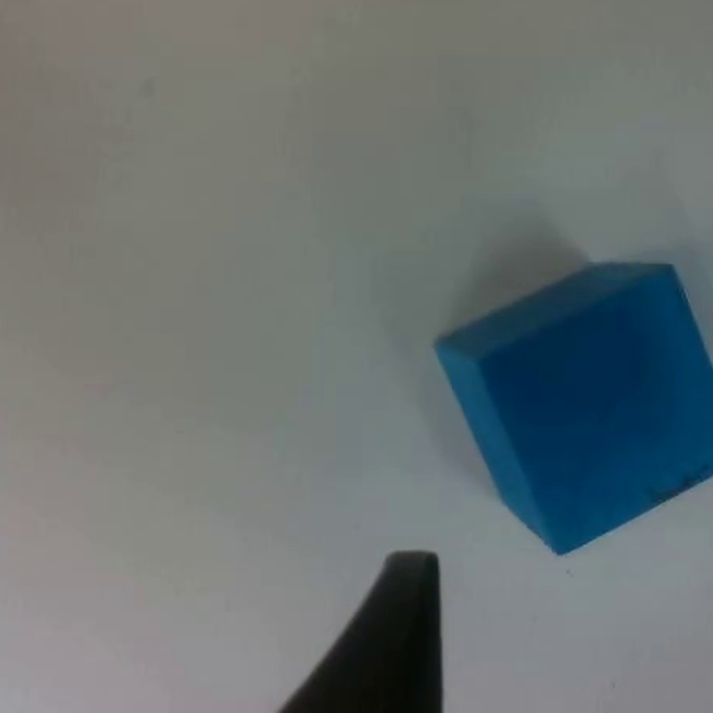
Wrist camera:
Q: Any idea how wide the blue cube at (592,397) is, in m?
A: 0.061 m
